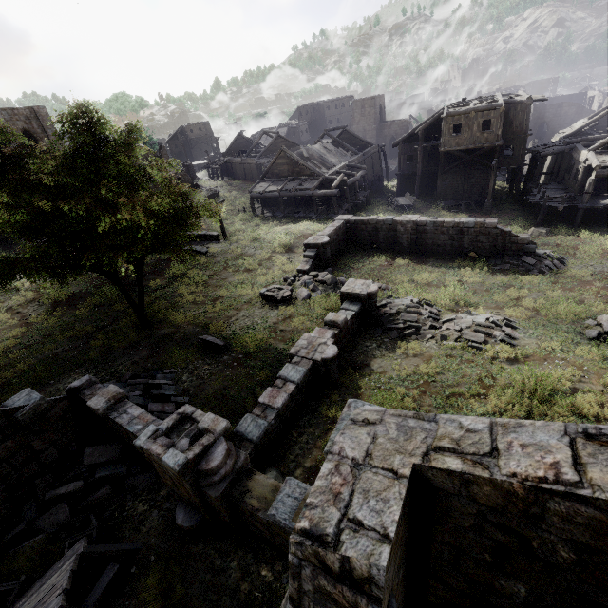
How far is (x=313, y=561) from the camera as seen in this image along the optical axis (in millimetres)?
2283

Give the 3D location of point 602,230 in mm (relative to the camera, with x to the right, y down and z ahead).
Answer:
(22436, -5529, 22828)

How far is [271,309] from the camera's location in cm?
1652

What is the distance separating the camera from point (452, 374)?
10.6 metres

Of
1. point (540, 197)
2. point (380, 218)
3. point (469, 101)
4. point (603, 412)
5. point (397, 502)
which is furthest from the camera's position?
point (469, 101)

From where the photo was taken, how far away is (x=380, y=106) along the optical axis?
57844 mm

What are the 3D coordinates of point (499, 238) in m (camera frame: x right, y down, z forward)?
(12.26, -4.09, 19.09)

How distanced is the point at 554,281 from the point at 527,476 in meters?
18.8

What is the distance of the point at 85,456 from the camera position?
28.1 feet

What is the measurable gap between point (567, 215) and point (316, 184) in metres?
21.9

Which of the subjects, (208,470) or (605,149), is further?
(605,149)

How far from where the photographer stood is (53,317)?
17234 millimetres

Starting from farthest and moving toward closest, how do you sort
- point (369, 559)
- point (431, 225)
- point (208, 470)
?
point (431, 225) → point (208, 470) → point (369, 559)

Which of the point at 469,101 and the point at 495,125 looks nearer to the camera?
the point at 495,125

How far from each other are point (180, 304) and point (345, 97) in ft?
236

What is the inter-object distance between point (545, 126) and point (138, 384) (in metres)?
87.8

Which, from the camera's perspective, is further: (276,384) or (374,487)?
(276,384)

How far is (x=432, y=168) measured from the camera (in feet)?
114

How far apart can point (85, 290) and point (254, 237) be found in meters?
12.7

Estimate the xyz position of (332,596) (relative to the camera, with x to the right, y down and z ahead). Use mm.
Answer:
(209, 2173, 2262)

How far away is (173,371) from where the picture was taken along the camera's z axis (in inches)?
496

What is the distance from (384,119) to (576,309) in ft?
198

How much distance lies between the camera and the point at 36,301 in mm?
18672
